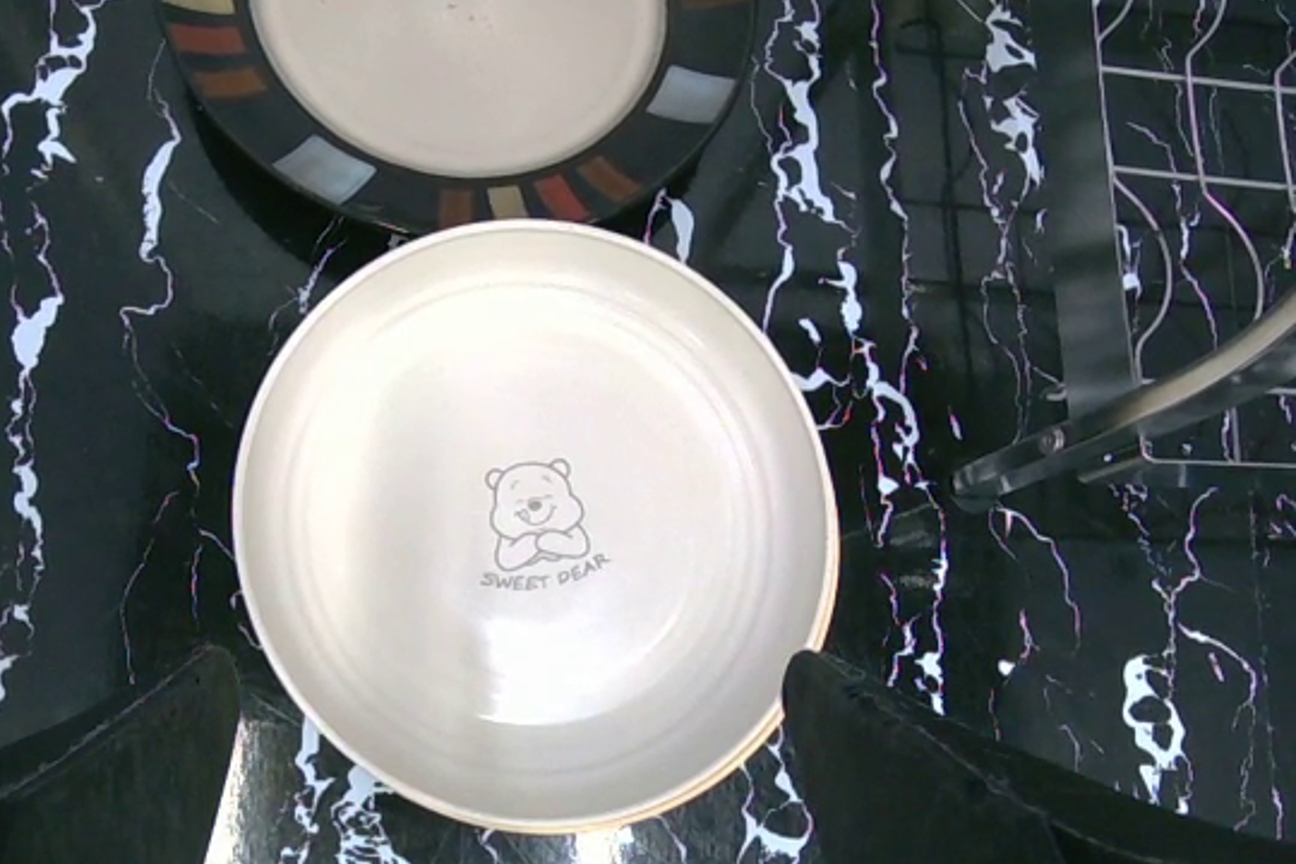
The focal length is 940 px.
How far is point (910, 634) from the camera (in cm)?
35.2
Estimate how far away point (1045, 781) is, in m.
0.094
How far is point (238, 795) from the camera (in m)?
0.311
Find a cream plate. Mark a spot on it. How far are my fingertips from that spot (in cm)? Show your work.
Where the fingertips would meet: pixel (519, 680), depth: about 14.9 cm
Cream plate: pixel (536, 514), depth: about 32.4 cm
Forward = object depth - fingertip depth = 32.4 - 14.9 = 17.5 cm
Right of the fingertips: about 0.4 cm
Down from the fingertips: about -3.4 cm
Total distance = sqrt(forward^2 + right^2 + down^2) = sqrt(17.5^2 + 0.4^2 + (-3.4)^2) = 17.8 cm
